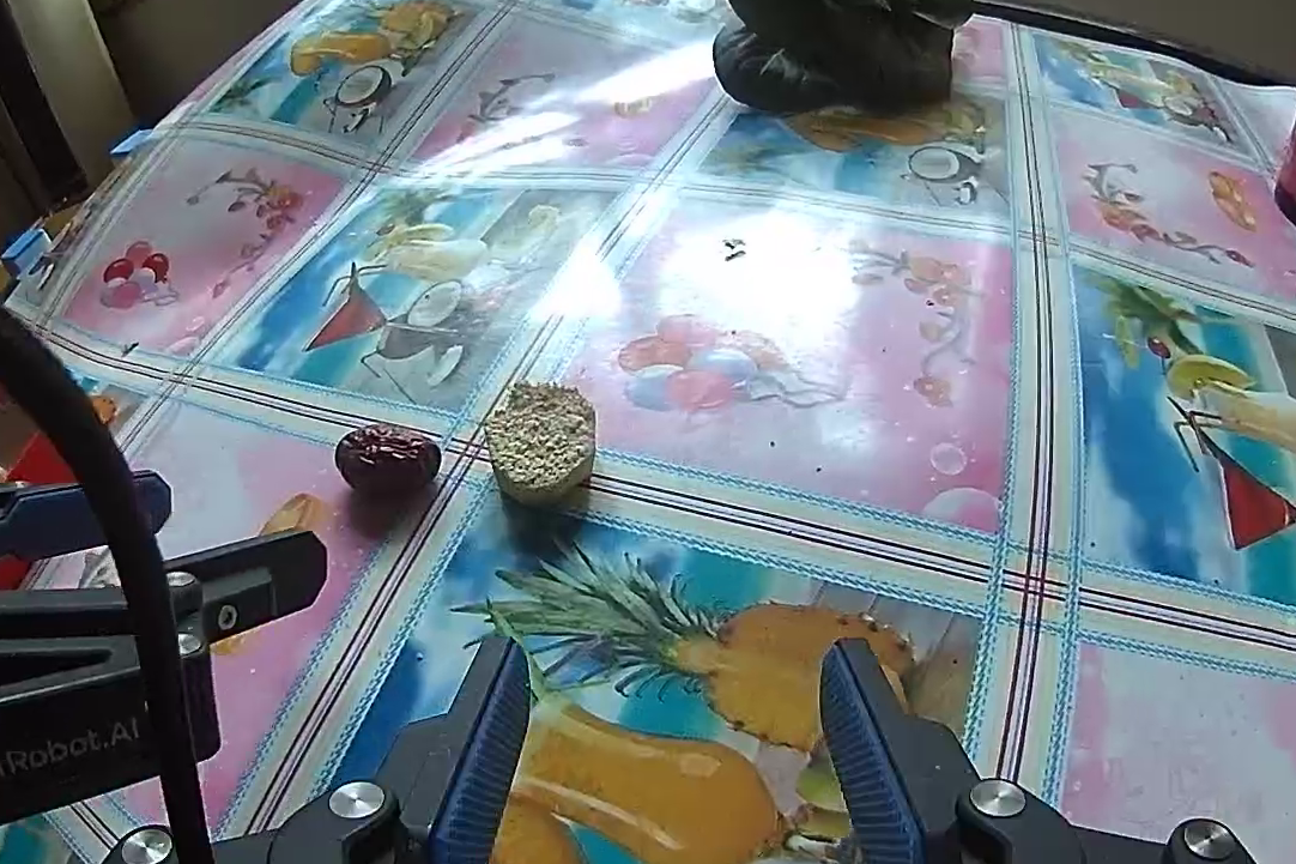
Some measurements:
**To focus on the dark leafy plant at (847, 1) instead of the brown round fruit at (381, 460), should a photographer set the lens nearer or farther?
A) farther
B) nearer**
A

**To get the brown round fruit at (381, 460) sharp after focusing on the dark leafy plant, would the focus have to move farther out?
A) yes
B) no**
B

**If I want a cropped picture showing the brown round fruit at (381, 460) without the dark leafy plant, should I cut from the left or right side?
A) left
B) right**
B

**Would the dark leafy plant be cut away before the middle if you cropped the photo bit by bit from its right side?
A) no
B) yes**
B

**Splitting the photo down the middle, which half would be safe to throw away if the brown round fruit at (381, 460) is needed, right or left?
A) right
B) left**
A

